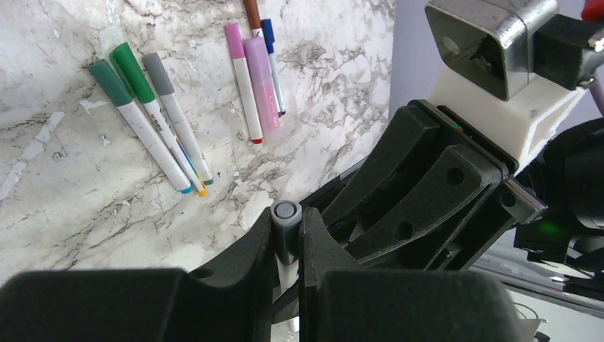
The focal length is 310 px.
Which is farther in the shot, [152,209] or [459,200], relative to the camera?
[152,209]

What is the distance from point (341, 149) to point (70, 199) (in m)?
0.412

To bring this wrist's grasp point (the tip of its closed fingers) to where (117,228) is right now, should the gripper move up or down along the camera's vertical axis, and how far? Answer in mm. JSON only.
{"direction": "down", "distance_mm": 23}

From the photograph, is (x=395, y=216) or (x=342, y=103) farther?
(x=342, y=103)

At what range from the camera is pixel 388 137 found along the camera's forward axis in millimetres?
156

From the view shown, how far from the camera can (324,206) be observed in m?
0.512

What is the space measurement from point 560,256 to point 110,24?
1.133 ft

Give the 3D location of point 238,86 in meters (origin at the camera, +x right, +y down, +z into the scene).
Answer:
(-0.068, -0.091, 0.316)

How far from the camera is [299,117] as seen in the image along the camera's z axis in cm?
42.0

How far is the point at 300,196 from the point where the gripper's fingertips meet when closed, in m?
0.309

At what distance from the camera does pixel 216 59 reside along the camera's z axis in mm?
287

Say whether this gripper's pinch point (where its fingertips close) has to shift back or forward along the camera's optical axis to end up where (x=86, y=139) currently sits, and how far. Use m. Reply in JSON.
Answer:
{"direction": "forward", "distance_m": 0.060}

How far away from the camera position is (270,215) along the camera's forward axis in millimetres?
126

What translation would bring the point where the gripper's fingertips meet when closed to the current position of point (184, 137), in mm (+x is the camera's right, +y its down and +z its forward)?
(-96, -51, 114)

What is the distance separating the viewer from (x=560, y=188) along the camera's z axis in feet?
0.592

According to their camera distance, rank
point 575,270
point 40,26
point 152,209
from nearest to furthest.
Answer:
point 40,26, point 575,270, point 152,209

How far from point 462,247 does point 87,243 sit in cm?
24.7

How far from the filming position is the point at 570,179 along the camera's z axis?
6.42 inches

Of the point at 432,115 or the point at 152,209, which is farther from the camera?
the point at 152,209

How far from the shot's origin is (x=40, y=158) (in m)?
0.189

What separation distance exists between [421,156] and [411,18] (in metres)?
0.628

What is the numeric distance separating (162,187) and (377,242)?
7.81 inches

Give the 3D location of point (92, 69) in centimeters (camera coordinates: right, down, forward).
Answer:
(-13.8, -6.9, 19.9)

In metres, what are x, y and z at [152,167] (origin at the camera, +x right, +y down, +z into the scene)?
(-0.126, -0.007, 0.253)

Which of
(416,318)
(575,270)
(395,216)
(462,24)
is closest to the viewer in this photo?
(416,318)

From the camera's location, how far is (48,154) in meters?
0.193

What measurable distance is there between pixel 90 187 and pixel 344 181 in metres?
0.414
